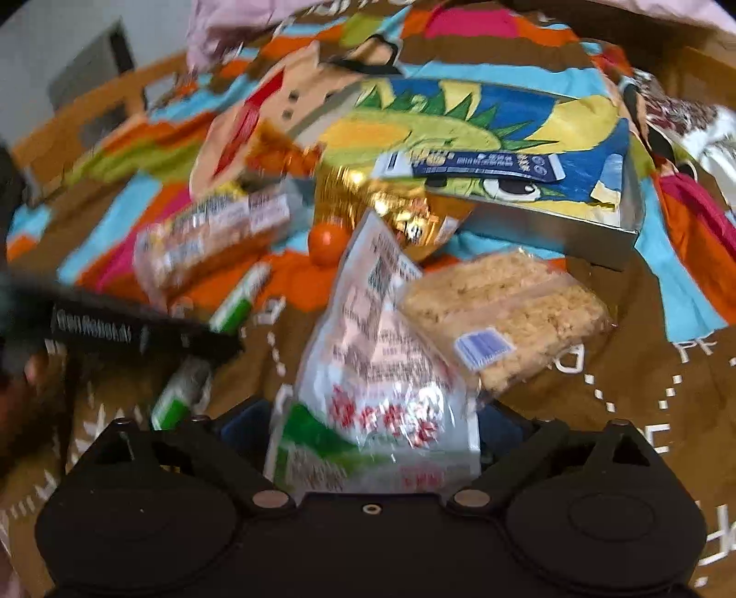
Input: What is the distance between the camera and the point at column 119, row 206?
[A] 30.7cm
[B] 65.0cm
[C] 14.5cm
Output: A
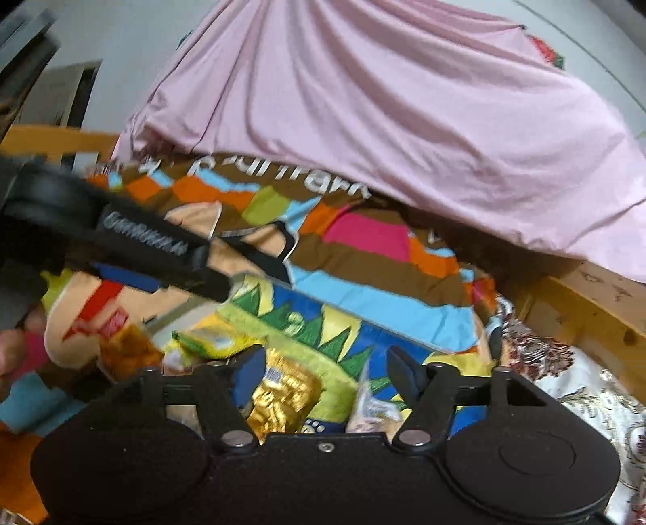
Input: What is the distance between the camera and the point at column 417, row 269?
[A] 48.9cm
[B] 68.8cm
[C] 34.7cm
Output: A
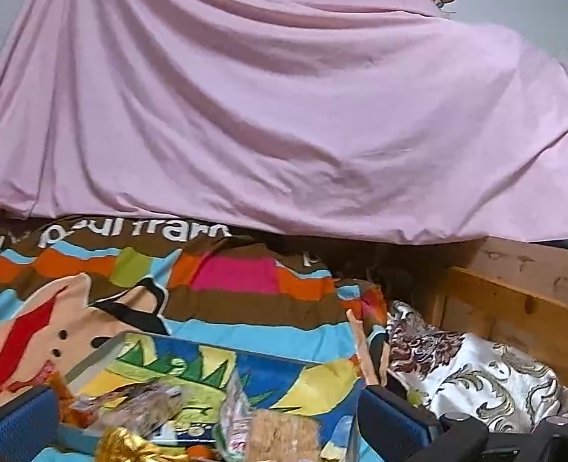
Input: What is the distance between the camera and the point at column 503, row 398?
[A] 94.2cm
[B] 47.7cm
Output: B
